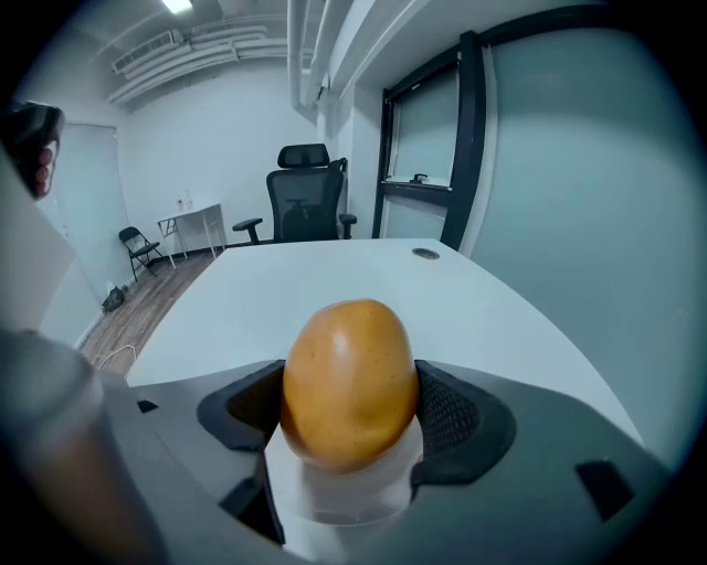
> How far away from the viewer does the spot at pixel <242, 150> sit in meters? No need to be exact. Just the number.
1.72
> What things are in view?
A gripper holding a rounded orange object, a white table, an office chair, a folding chair, a small white desk, a window and ceiling pipes are in view.
> From the camera's point of view, is the spot at pixel <396, 403> or the spot at pixel <260, 258> farther away?
spot at pixel <260, 258>
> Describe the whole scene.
A gripper with dark pads holds a rounded orange object above a white table. Behind the table are a black office chair, a small white desk and a dark folding chair on a wood-look floor. The walls are white, with pipes along the ceiling and a dark-framed window with frosted panes on the right.
> Is it the spot at pixel <343, 273> or the fruit at <347, 375> that's closer to the camera?
fruit at <347, 375>
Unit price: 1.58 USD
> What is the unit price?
1.58 USD
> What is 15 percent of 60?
9
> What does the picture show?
A gripper holds a smooth, orange, fruit-like object over a white table in an office-like room.
